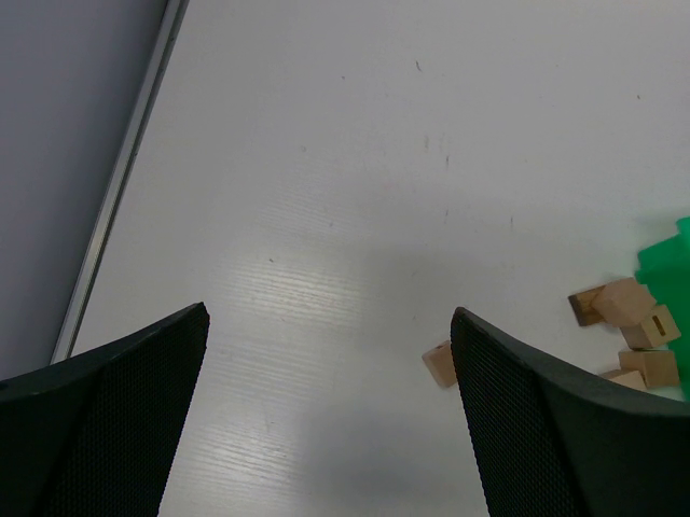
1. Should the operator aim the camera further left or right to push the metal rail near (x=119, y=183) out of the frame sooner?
right
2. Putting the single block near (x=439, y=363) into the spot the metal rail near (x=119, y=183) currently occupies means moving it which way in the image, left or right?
left
